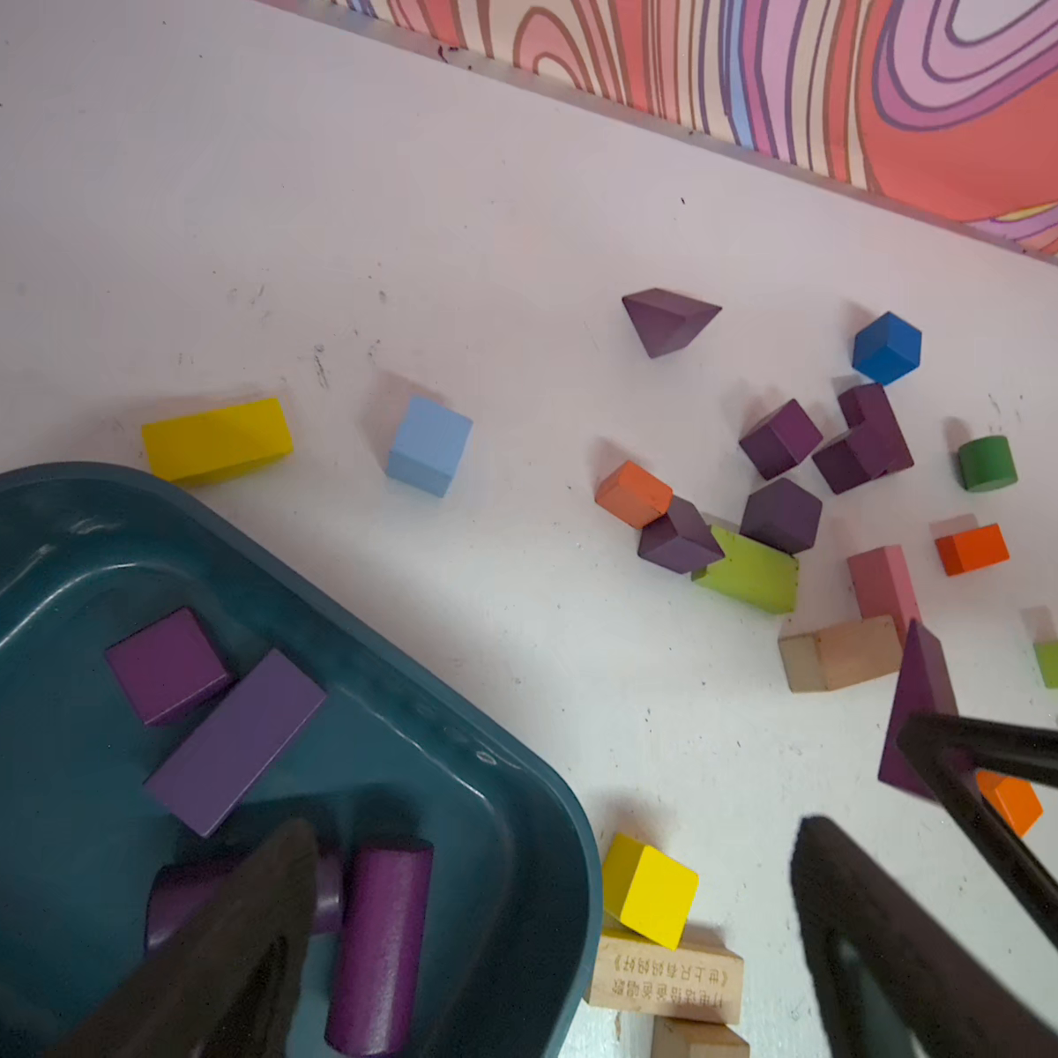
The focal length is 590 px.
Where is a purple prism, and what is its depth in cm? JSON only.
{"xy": [670, 321], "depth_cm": 33.6}
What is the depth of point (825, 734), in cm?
33.4
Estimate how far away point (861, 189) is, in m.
0.518
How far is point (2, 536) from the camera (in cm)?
19.1
